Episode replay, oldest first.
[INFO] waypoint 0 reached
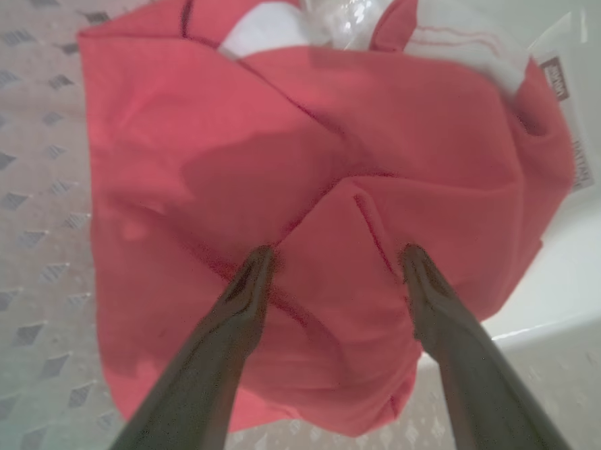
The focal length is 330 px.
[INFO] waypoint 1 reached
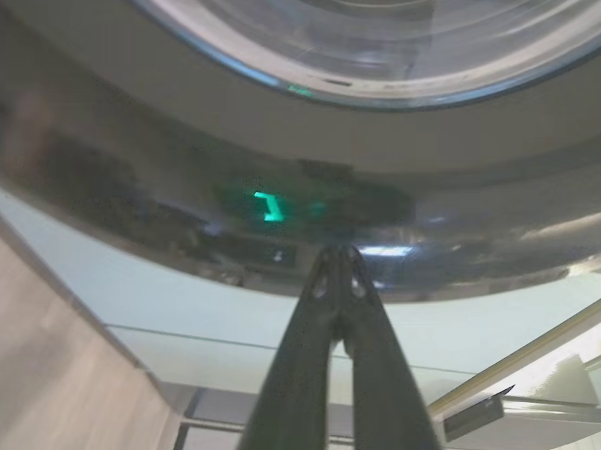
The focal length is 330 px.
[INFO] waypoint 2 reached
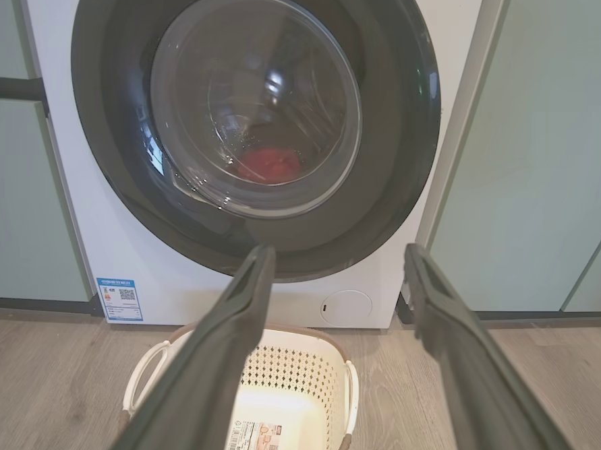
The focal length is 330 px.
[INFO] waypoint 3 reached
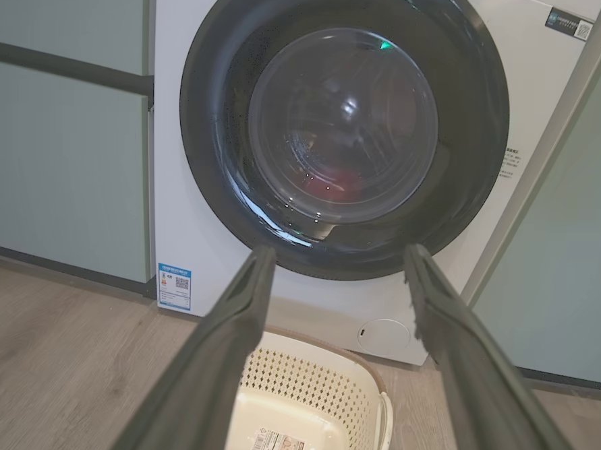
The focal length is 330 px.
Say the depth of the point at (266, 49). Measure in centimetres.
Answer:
48.5 cm.
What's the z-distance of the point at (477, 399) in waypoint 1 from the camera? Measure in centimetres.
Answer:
67.8 cm.
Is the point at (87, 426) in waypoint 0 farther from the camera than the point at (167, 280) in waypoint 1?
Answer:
No.
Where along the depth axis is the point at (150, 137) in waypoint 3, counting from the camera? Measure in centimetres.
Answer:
58.7 cm.
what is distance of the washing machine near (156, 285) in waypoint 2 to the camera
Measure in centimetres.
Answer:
68.7 cm.
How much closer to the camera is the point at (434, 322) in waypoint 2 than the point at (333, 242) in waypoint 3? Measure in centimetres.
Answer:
50.4 cm.
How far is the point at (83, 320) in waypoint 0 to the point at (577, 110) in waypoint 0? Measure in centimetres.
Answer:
21.1 cm.
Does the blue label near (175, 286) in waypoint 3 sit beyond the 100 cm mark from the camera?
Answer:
No.
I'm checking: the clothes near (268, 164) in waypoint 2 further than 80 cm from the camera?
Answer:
No.
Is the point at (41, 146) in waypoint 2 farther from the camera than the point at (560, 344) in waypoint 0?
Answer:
Yes.
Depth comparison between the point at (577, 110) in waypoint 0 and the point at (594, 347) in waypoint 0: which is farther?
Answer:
The point at (594, 347) in waypoint 0.
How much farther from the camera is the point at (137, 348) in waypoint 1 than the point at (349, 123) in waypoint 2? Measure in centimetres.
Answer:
29.0 cm.
